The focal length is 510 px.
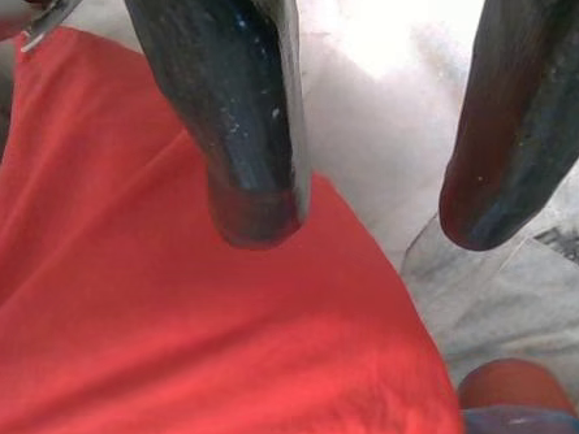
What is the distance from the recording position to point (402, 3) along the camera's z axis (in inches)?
26.55

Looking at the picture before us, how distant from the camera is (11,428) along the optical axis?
0.808ft

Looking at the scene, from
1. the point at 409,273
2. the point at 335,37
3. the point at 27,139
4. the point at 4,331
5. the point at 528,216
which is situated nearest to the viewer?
the point at 528,216

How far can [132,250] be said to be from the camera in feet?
1.090

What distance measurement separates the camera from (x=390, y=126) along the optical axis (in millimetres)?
744

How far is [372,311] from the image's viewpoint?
0.379 m

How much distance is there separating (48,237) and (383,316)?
0.235 m

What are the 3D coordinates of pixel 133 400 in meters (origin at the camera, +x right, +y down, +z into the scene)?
(-0.083, 0.098, 0.277)

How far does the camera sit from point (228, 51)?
0.183 feet

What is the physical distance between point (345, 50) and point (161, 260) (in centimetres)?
48.8

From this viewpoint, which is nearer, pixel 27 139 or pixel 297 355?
pixel 297 355

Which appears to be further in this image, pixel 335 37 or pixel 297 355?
pixel 335 37

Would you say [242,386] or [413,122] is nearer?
[242,386]

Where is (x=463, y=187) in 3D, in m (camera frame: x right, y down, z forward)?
(0.031, -0.005, 0.088)

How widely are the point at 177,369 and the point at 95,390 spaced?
1.72 inches

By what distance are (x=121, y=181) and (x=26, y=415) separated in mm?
168

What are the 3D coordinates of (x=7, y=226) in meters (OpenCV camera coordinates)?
(-0.174, 0.006, 0.331)

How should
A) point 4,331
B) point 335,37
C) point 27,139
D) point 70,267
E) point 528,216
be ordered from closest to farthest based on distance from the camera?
point 528,216 < point 4,331 < point 70,267 < point 27,139 < point 335,37

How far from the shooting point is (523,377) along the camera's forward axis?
2.688ft

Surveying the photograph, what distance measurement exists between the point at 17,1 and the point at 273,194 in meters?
0.362

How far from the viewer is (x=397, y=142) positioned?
0.752 metres

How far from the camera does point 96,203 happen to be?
353 millimetres

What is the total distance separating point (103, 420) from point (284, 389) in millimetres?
106
